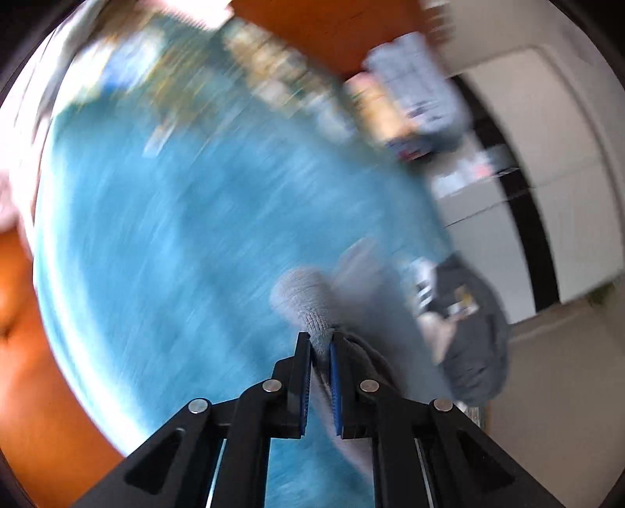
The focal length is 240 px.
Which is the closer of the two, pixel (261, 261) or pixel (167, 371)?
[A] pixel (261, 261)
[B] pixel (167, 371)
[B] pixel (167, 371)
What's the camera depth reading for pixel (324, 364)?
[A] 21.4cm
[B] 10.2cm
[B] 10.2cm
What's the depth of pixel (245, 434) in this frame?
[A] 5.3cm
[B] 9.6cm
[A] 5.3cm
